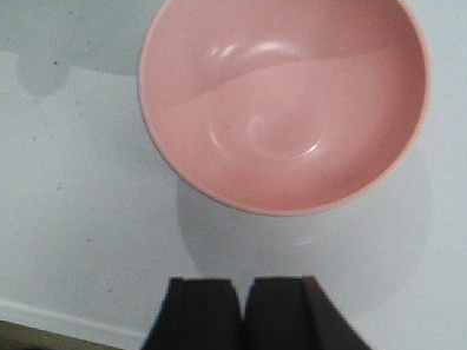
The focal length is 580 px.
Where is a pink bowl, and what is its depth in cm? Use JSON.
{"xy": [284, 79], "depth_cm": 31.8}
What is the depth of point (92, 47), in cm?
34.2
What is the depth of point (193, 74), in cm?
30.4
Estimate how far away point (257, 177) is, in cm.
30.1
